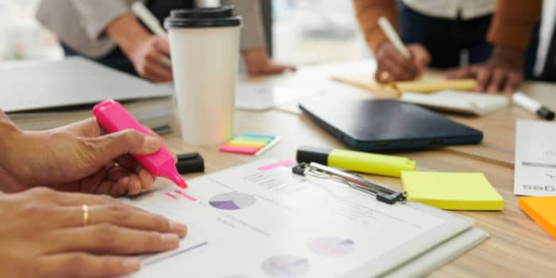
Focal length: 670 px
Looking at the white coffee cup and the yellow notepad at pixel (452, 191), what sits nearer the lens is the yellow notepad.
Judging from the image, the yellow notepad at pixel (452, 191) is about 3.5 inches long.
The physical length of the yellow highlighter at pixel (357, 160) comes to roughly 4.5 inches.
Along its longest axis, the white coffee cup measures 5.7 inches.
